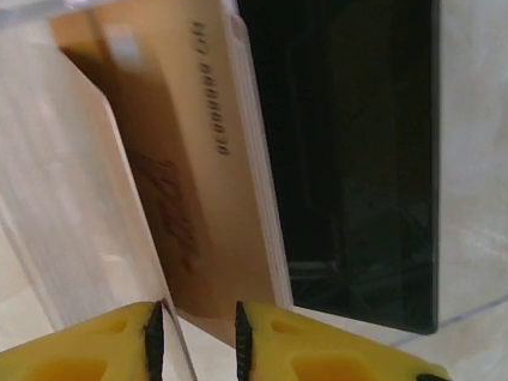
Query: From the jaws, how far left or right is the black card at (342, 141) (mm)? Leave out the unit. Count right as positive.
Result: +30
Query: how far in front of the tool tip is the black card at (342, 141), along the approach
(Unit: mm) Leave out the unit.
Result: 21
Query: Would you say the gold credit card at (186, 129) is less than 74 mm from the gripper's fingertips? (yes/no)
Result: Yes
